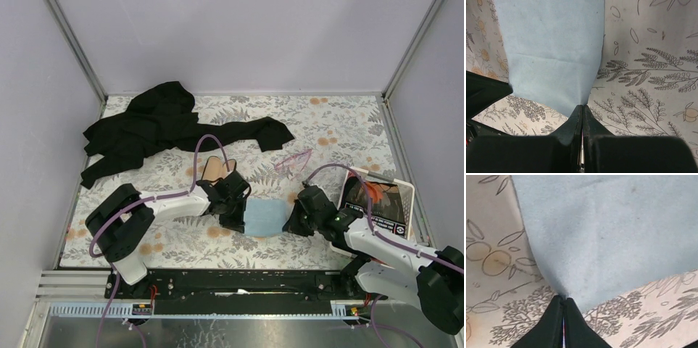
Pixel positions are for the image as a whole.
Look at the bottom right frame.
Q: Along the viewing direction, how far away is the spot at (571,303) (centimetres)?
A: 13.3 cm.
Q: Along the viewing direction, how far away is the spot at (621,289) (centimetres)?
A: 17.4 cm.
Q: Along the viewing direction, how far away is the spot at (494,227) (centimetres)?
A: 12.4 cm.
Q: Along the viewing direction, how far away is the spot at (602,177) (centimetres)?
A: 13.0 cm.
Q: Along the viewing direction, how far away is the spot at (470,310) (centimetres)?
A: 14.3 cm.
Q: Along the viewing direction, how far away is the spot at (513,191) (centimetres)?
A: 11.9 cm.
Q: How far is the spot at (665,186) from me, looking through this camera (centimetres)?
A: 14.6 cm.
